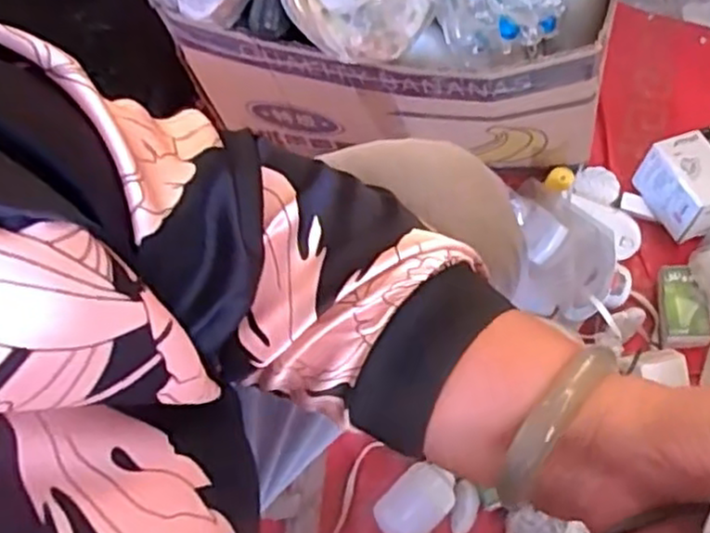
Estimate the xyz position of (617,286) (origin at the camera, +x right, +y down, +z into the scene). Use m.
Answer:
(0.281, 0.022, 0.717)

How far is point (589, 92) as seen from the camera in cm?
67.0

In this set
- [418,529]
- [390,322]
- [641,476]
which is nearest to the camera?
[641,476]

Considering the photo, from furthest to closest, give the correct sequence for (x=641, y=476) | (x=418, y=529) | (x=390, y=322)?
(x=418, y=529), (x=390, y=322), (x=641, y=476)

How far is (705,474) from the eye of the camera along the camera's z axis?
0.717ft

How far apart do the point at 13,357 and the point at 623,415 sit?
0.188 metres

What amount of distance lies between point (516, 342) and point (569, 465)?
0.050 m

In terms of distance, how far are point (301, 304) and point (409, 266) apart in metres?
0.047

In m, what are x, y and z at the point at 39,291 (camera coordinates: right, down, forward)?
(-0.073, 0.005, 0.191)

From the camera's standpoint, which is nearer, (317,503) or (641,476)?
(641,476)

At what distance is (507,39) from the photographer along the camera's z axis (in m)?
0.612

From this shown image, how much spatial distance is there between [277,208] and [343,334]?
62mm

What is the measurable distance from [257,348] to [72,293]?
0.122m

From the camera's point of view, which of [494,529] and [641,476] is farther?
[494,529]

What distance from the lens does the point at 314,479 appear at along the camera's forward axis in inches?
30.65

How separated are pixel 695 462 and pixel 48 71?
0.255 meters

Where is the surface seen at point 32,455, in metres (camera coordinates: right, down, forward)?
(-0.088, 0.053, 0.229)

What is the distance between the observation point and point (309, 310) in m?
0.300

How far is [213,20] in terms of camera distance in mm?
675

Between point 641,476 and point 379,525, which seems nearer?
point 641,476

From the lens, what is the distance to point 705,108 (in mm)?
866

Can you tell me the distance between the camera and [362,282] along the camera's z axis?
29.5cm

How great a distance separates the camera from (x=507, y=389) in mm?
269
